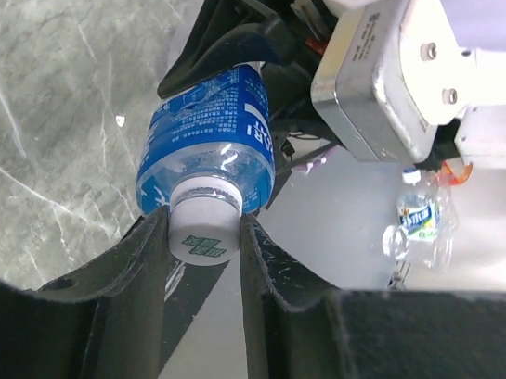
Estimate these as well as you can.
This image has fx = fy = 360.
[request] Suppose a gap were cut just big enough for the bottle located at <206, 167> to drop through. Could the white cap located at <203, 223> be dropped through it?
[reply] Yes
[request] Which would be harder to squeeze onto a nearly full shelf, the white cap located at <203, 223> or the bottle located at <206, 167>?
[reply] The bottle
